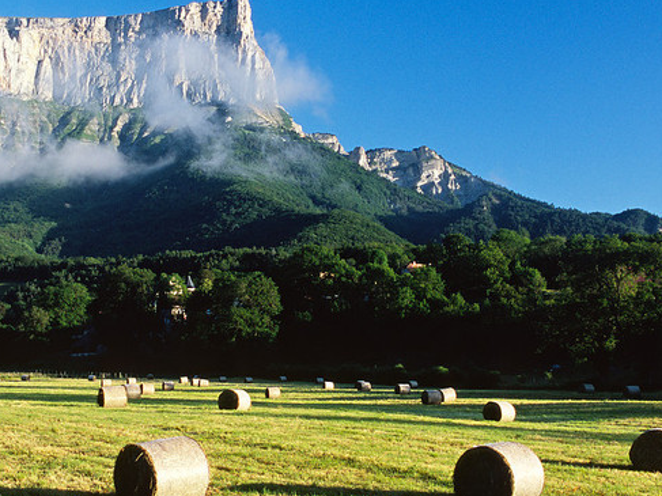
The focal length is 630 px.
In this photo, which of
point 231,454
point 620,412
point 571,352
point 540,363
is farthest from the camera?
point 540,363

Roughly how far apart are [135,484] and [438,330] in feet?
201

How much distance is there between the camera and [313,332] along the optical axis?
74.6 metres

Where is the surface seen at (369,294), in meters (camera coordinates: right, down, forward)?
(4.54, 5.67, 76.86)

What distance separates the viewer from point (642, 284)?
47257mm

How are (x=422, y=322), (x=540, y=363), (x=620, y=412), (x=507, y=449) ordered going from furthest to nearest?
1. (x=422, y=322)
2. (x=540, y=363)
3. (x=620, y=412)
4. (x=507, y=449)

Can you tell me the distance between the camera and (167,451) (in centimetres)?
852

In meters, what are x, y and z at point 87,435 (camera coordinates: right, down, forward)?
(-6.06, 4.68, 15.29)

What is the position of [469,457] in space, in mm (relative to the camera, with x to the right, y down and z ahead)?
(2055, 3125, 9442)

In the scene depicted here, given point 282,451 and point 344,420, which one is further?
point 344,420

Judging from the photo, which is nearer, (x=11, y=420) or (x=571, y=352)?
(x=11, y=420)

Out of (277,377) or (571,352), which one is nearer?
(571,352)

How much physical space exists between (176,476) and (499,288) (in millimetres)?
68497

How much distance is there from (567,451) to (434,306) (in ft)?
189

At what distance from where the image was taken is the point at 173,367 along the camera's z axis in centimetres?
7227

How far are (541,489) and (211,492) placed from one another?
488cm

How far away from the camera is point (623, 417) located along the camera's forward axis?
2458 centimetres

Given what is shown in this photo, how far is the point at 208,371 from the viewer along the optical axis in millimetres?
69213

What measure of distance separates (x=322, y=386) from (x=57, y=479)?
36875mm

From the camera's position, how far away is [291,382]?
53.7 m

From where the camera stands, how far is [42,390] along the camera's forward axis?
34.0m

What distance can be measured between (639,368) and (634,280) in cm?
645

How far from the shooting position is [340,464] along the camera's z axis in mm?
12100
